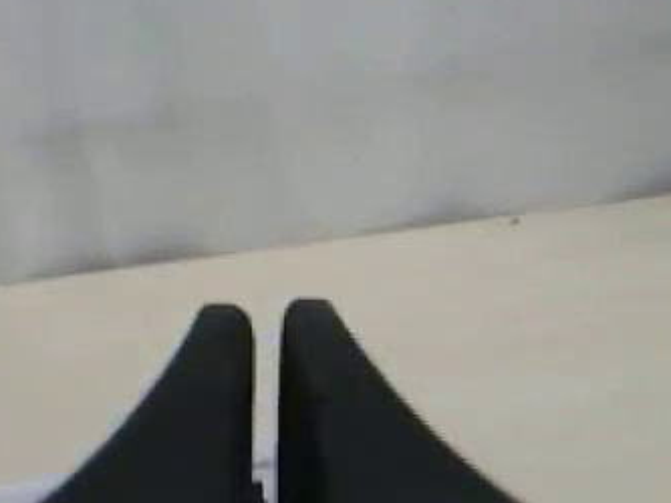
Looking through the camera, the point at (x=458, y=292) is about 66.3cm away.
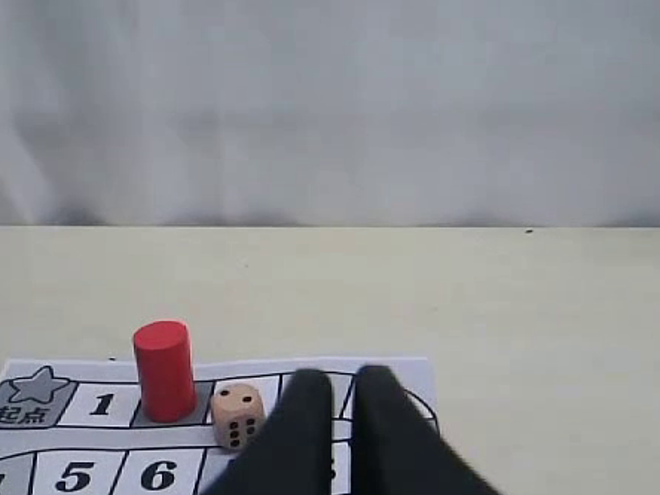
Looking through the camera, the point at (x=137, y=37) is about 67.1cm away.
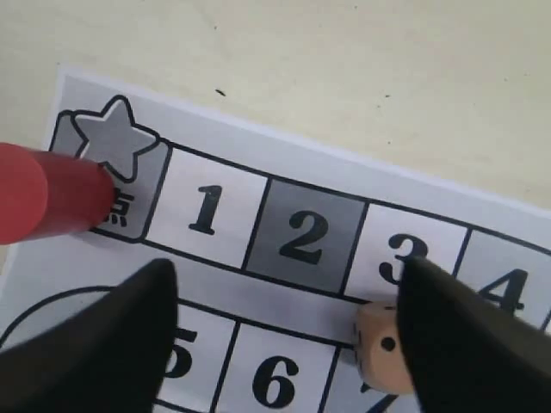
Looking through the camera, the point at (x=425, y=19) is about 19.7cm away.
